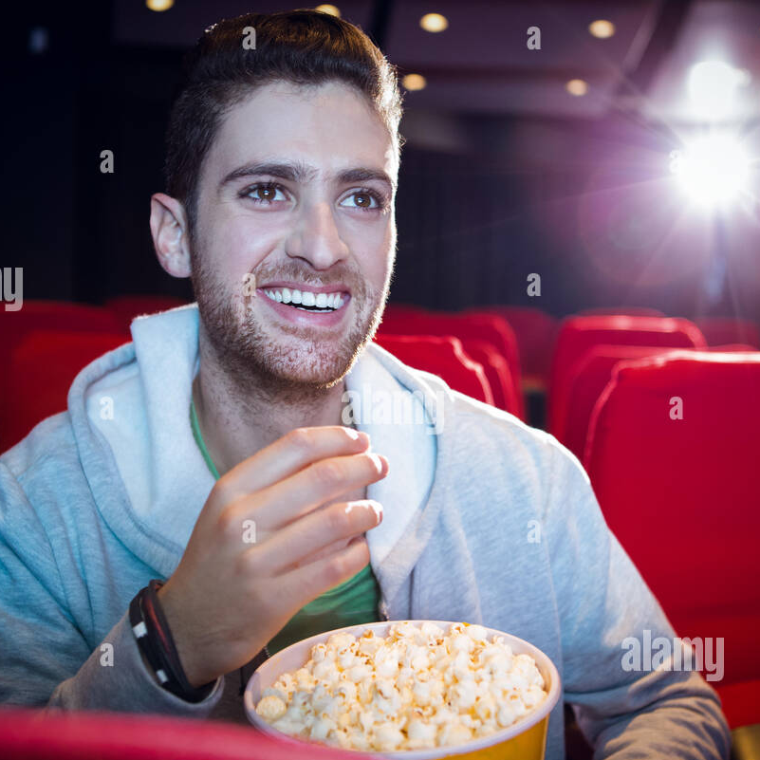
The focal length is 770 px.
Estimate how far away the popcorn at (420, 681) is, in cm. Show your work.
Opposite edges: (255, 704), (548, 681)
Physical size ~ 20.4 cm
Apparent size = sqrt((548 - 255)**2 + (704 - 681)**2) = 294 px
Distance from the camera = focal length * physical size / apparent size = 770 * 20.4 / 294 = 53.4 cm
